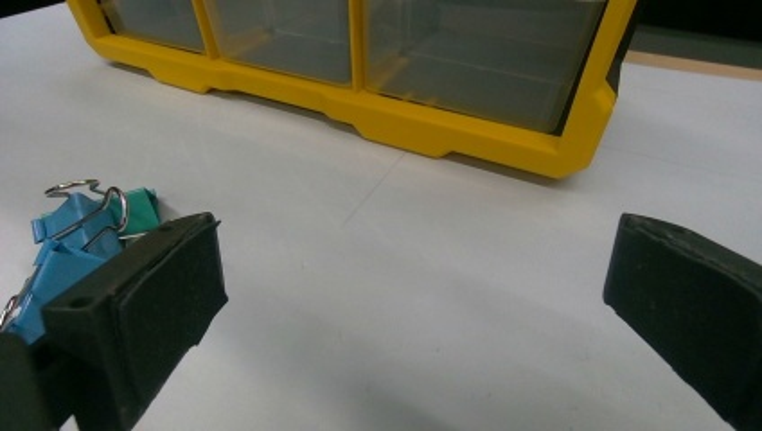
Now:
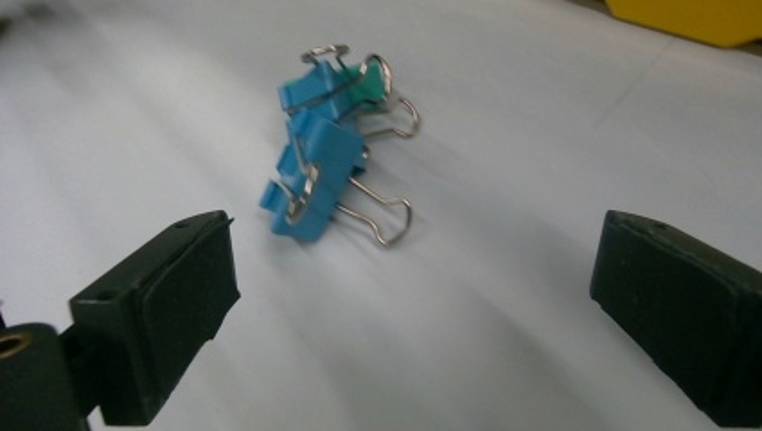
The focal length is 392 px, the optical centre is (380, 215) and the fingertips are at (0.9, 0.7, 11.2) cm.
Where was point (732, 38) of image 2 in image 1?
[438, 151]
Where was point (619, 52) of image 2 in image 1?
[366, 165]
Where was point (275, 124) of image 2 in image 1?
[32, 255]
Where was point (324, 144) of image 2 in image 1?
[51, 273]
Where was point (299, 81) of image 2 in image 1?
[53, 214]
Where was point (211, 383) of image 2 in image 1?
out of view
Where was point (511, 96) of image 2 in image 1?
[277, 206]
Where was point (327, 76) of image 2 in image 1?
[79, 207]
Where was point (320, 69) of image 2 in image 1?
[73, 201]
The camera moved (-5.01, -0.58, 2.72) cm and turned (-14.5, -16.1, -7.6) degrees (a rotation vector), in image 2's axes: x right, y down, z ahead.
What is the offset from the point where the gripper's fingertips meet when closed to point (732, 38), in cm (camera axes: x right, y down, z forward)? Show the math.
Same point in image 1: (438, 151)
Lens distortion: small
Without the rotation = (438, 151) rotated by (14.5, 16.1, 7.6) degrees = (586, 48)
Disparity in x = 586 − 732 = -146 px
Pixels from centre = 586 − 380 = 206 px
Depth = (focal length × move right − pixels from centre × move ahead) ÷ disparity = (392 × (-5.01) − 206 × 2.72) ÷ (-146) = (-1963.92 − 560.32) ÷ (-146) = -2524.24 ÷ (-146) = 17.3 cm
Right of the camera = (x − centre x) × depth ÷ focal length = (732 − 380) × 17.3 ÷ 392 = 15.5 cm
Down from the camera = (y − centre y) × depth ÷ focal length = (38 − 215) × 17.3 ÷ 392 = -7.8 cm
From the fingertips = (right, down, depth) − fingertips = (15.5, -7.8, 17.3) − (0.9, 0.7, 11.2) = (14.6, -8.5, 6.1) cm
Between the fingers? no
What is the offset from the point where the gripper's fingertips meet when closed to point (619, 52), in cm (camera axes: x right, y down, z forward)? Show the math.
Same point in image 1: (366, 165)
Lens distortion: small
Without the rotation = (366, 165) rotated by (14.5, 16.1, 7.6) degrees = (496, 61)
Disparity in x = 496 − 619 = -123 px
Pixels from centre = 496 − 380 = 116 px
Depth = (focal length × move right − pixels from centre × move ahead) ÷ disparity = (392 × (-5.01) − 116 × 2.72) ÷ (-123) = (-1963.92 − 315.52) ÷ (-123) = -2279.44 ÷ (-123) = 18.5 cm
Right of the camera ≈ 11.4 cm
Down from the camera ≈ -7.8 cm
From the fingertips = (right, down, depth) − fingertips = (11.4, -7.8, 18.5) − (0.9, 0.7, 11.2) = (10.5, -8.5, 7.3) cm
Between the fingers? no
